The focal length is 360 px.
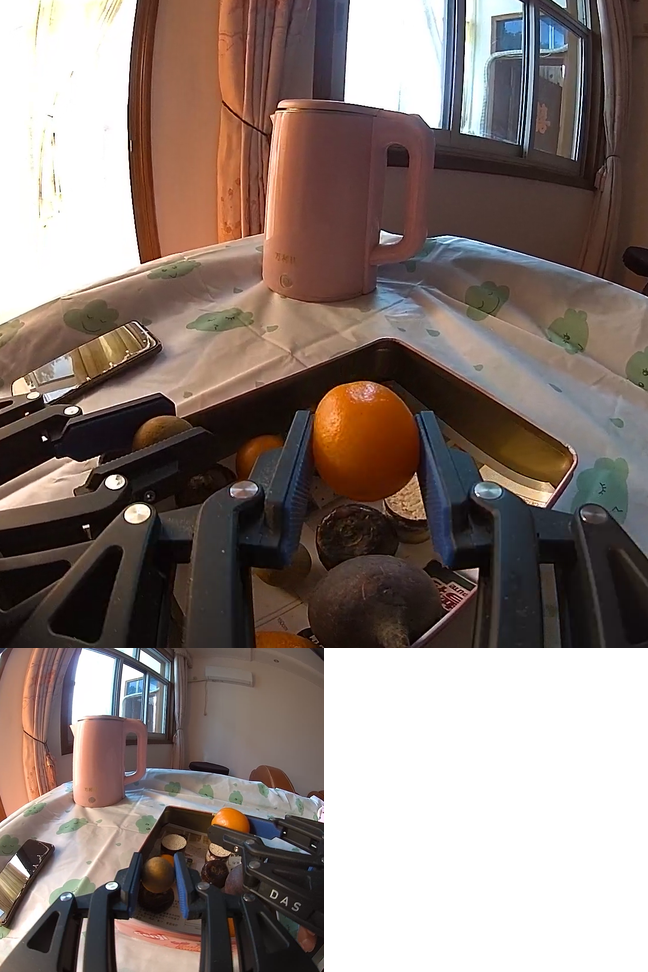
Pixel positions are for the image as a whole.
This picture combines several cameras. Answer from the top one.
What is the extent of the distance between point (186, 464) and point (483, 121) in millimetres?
1717

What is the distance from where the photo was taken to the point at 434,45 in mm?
1064

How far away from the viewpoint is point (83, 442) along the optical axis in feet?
0.381

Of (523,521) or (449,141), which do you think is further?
(449,141)

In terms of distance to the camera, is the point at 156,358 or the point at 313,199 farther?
the point at 313,199

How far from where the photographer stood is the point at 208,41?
723mm

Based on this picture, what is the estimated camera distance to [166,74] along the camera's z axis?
2.432ft

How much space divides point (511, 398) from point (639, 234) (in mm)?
2423

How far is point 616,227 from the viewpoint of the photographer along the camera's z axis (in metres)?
1.612

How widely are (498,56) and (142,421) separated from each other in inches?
73.84

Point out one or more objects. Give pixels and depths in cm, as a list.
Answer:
- dark purple fruit (376, 608): 8.9 cm

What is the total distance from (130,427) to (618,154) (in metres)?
2.461

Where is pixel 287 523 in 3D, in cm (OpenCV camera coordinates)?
(-0.9, 4.5, 7.2)

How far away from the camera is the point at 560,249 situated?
5.626ft

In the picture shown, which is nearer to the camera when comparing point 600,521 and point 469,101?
point 600,521

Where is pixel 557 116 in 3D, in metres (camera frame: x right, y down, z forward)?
(1.276, -1.190, 1.472)

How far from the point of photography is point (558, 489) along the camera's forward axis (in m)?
0.122

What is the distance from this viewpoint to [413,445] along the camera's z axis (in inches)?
3.94
